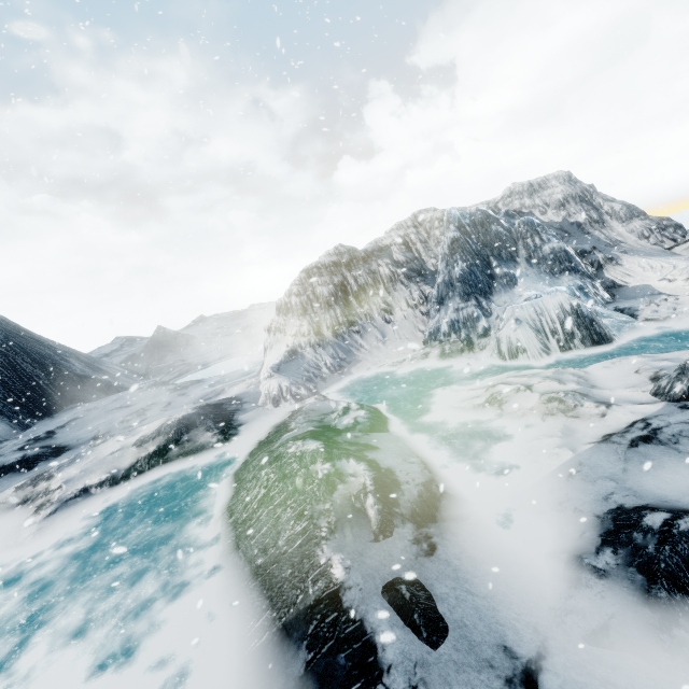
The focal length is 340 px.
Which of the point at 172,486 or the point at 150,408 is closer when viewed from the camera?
the point at 172,486

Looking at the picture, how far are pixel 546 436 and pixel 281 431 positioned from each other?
6.25m

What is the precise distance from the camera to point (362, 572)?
4371mm

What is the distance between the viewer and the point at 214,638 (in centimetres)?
455

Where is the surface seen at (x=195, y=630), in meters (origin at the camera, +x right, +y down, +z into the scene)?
(-2.08, 3.99, 4.80)

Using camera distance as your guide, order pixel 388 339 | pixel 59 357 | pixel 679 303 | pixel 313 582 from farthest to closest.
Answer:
1. pixel 59 357
2. pixel 388 339
3. pixel 679 303
4. pixel 313 582

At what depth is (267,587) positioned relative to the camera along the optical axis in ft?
15.7

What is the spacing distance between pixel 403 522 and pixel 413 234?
17.3 metres

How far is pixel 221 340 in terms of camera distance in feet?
125

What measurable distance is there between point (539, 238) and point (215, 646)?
16.8m

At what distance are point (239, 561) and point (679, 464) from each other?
262 inches

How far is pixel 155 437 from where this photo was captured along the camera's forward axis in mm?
11531

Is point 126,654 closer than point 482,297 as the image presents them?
Yes

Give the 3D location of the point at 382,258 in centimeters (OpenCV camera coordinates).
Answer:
(202, -451, 1817)

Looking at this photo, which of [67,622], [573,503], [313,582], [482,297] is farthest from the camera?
[482,297]

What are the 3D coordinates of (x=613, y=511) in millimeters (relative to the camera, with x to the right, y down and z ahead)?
(3359, 2094, 4309)

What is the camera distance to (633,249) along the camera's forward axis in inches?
603

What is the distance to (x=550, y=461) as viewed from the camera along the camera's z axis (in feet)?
18.6

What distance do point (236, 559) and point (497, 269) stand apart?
45.1 feet

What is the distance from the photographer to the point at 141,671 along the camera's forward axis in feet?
14.8

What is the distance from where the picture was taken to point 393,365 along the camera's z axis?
42.7ft

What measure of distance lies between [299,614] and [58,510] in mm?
8753

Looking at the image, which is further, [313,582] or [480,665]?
[313,582]
